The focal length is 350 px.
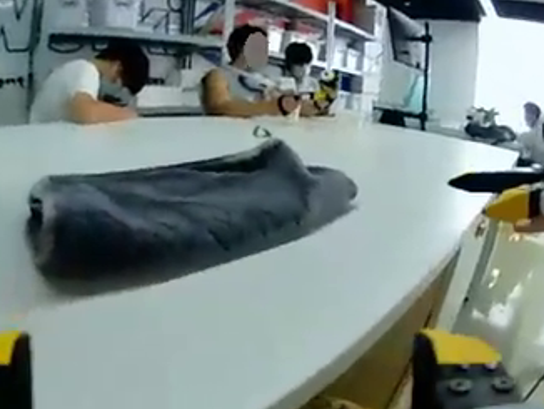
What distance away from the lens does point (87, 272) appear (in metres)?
0.232

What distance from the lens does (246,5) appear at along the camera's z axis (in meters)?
3.626

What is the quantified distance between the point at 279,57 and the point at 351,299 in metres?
4.070

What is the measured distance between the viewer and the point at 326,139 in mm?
1078

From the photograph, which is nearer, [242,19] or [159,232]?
[159,232]

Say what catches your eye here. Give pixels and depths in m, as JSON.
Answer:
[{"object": "grey towel", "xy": [179, 214], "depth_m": 0.276}]

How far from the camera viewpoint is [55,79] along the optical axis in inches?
47.34

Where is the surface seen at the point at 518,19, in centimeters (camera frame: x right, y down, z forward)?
(469.7, -325.1, 464.6)

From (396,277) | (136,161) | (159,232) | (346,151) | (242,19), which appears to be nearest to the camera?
(159,232)

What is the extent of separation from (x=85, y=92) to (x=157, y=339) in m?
1.215

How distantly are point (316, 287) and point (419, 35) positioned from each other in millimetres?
2585

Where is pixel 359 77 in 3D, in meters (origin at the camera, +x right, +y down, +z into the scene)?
(1.461, -2.033, 5.355)

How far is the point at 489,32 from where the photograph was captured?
512.8 centimetres

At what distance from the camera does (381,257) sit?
315mm

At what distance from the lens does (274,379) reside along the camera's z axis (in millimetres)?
166

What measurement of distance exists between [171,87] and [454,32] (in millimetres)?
5691

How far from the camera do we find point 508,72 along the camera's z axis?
508.5 cm

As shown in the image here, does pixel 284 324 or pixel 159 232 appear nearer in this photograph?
pixel 284 324
